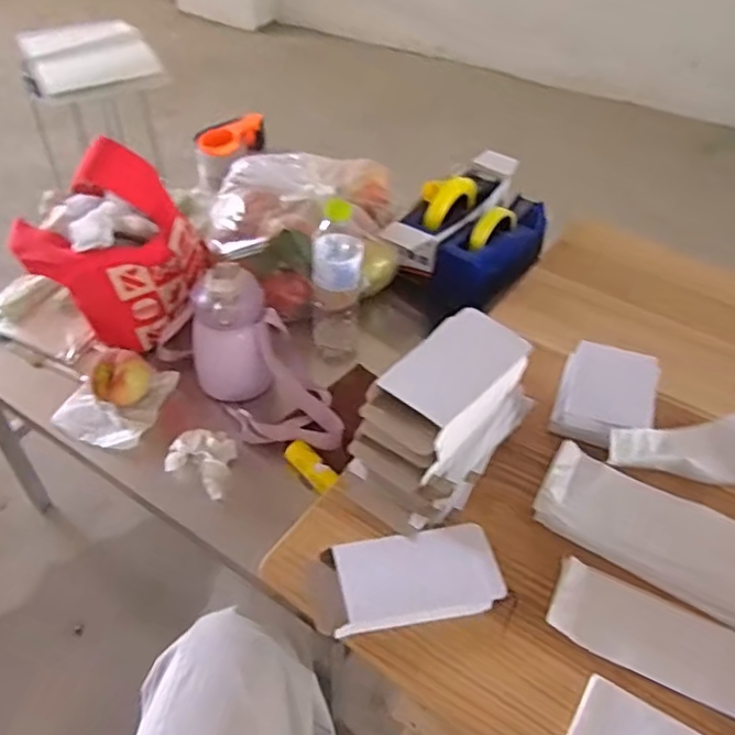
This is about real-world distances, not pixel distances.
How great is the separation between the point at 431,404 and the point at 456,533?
0.147 m

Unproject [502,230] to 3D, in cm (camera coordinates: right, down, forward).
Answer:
(18.9, -19.7, 104.2)

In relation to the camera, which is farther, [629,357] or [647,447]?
[629,357]

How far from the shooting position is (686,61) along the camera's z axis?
2520mm

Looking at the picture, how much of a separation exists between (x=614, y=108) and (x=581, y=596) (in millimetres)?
2265

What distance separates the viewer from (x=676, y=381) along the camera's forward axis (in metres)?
1.086

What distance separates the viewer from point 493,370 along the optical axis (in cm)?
69.4

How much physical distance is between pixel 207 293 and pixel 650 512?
54.1 cm

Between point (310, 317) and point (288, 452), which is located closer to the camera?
point (288, 452)

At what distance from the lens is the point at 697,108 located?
257.4cm

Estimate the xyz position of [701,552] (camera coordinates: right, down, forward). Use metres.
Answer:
(0.321, 0.184, 0.704)

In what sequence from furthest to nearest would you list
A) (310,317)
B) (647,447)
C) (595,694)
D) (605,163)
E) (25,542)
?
(605,163)
(25,542)
(310,317)
(647,447)
(595,694)

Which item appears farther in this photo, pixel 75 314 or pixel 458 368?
pixel 75 314

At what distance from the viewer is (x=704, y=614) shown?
0.672 meters

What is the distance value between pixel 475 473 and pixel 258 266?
0.457m

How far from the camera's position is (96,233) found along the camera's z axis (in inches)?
33.80

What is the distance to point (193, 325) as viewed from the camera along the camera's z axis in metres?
0.864

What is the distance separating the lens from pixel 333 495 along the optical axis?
0.740 m

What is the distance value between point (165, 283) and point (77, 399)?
0.203 meters

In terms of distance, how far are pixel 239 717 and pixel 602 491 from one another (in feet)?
1.404

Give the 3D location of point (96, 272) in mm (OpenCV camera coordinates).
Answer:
(-368, -128, 880)

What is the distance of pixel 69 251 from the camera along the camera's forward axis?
851mm

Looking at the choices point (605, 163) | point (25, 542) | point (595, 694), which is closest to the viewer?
point (595, 694)
